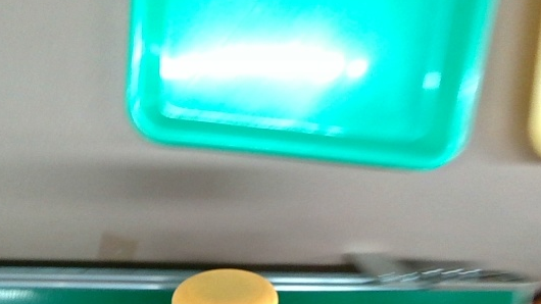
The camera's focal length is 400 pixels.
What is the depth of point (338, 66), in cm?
30.4
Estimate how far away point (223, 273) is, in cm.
16.3
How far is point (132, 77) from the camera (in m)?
0.271
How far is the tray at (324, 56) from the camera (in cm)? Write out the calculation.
True span ≈ 25.4 cm
Edges: (130, 61), (483, 61)
Span in pixels = 483 - 130 = 353 px
Depth = focal length · true span / span in pixels = 400 · 25.4 / 353 = 28.8 cm
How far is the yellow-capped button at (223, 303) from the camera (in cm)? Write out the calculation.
True span ≈ 3.9 cm
Edges: (171, 303), (278, 303)
Span in pixels = 278 - 171 = 107 px
Depth = focal length · true span / span in pixels = 400 · 3.9 / 107 = 14.6 cm
